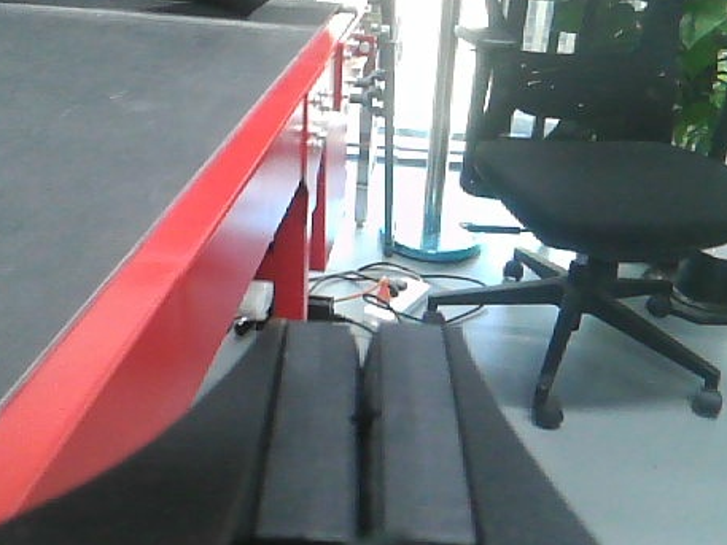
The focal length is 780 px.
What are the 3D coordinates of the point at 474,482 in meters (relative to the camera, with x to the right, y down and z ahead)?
(0.012, 0.022, 0.084)

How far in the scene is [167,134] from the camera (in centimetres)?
64.1

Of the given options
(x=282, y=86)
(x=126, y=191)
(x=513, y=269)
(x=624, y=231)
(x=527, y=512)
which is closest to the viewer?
(x=527, y=512)

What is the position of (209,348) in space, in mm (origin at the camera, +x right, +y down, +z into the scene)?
(-99, 49, 506)

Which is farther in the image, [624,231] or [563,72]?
[563,72]

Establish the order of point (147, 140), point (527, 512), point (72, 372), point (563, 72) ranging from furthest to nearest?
1. point (563, 72)
2. point (147, 140)
3. point (72, 372)
4. point (527, 512)

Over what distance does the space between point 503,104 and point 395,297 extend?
0.541m

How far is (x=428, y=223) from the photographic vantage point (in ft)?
7.280

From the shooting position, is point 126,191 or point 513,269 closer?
point 126,191

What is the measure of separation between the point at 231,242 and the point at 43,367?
8.29 inches

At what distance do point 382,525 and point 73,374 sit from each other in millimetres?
297

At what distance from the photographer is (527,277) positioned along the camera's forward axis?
216.6 centimetres

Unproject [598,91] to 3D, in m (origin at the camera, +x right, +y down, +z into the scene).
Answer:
(0.539, -0.416, 1.780)

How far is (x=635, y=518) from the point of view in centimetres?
137.6

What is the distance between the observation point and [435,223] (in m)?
2.215

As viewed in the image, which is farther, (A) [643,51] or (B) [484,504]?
(A) [643,51]

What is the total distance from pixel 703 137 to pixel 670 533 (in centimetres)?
102.0

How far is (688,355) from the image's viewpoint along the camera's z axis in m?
1.664

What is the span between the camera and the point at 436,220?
2212 mm

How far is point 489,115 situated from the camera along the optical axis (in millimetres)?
1759

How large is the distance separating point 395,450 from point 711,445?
5.415 ft

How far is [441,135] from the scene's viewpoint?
81.88 inches

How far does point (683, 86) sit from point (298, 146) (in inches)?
60.52
